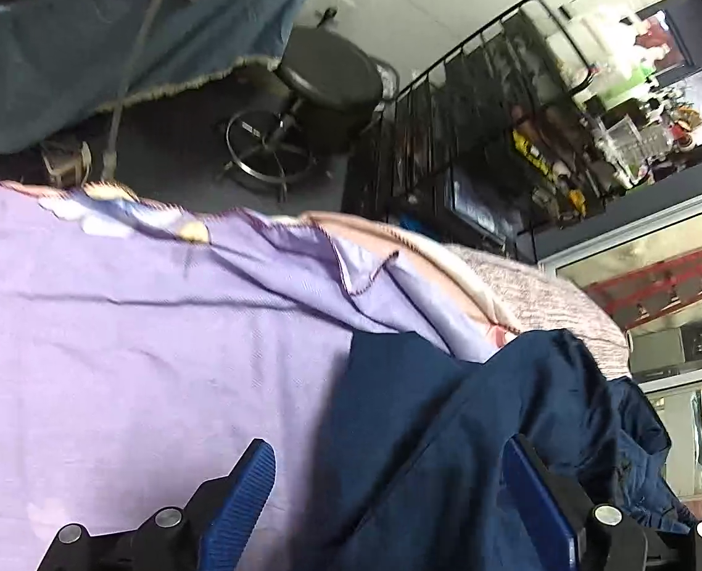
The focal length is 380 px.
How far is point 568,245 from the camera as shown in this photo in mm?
1664

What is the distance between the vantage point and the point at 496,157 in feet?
2.243

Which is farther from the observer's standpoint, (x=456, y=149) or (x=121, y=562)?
(x=456, y=149)

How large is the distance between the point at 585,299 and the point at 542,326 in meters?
0.177

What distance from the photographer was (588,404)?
0.168m

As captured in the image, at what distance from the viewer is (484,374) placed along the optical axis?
172 mm

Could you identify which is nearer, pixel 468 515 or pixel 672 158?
pixel 468 515

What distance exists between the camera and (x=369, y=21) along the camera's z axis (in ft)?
3.106

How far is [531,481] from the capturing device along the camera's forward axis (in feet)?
0.258

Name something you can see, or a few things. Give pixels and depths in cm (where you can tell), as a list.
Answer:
- purple bed sheet (113, 357): 19.3 cm
- large navy blue garment (453, 480): 14.0 cm
- black stool (329, 85): 73.8 cm
- black wire rack (483, 128)

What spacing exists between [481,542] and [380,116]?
1171 millimetres

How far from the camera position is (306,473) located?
0.227 meters

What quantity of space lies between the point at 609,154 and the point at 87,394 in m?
0.870

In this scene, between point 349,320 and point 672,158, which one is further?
point 672,158

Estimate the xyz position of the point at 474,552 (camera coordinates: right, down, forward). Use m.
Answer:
(0.047, 0.105, 0.115)

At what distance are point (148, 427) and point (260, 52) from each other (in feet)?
2.169

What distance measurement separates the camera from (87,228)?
211 mm

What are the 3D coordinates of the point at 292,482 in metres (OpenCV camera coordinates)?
(-0.041, 0.127, 0.220)
